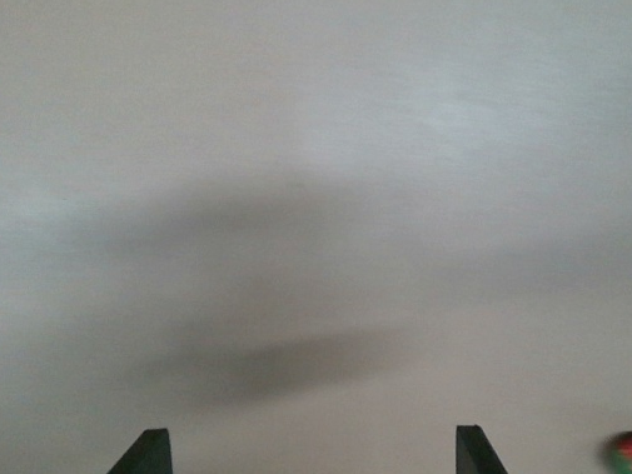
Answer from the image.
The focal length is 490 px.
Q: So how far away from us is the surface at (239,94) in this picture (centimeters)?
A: 27.5
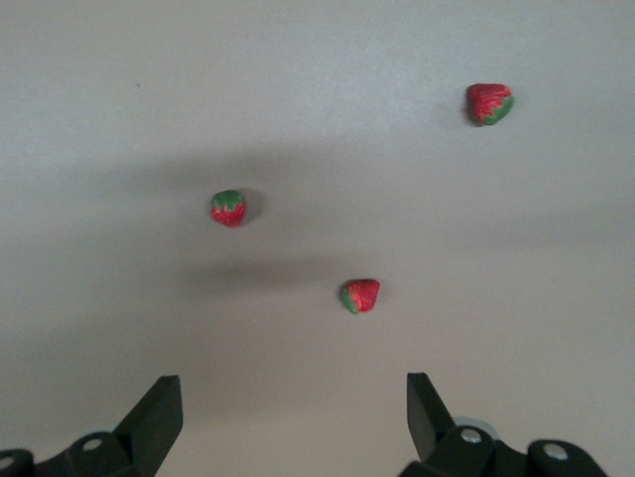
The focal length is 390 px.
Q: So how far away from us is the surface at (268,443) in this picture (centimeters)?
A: 43.2
